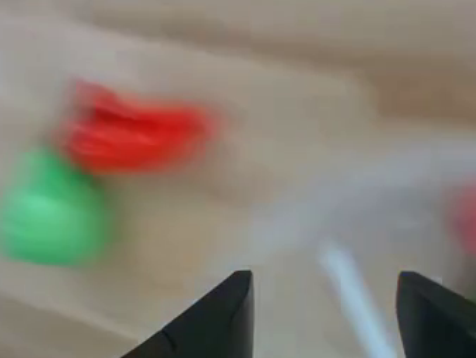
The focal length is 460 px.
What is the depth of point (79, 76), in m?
0.241
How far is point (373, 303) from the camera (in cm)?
22.4
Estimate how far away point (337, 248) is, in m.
0.224
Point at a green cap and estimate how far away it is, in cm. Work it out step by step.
Pixel: (52, 229)
Edge pixels: (8, 192), (106, 241)
Apparent span = sqrt((106 - 8)^2 + (241 - 192)^2) = 110 px
Real span ≈ 5.6 cm
Depth = focal length * real span / apparent span = 460 * 5.6 / 110 = 23.4 cm
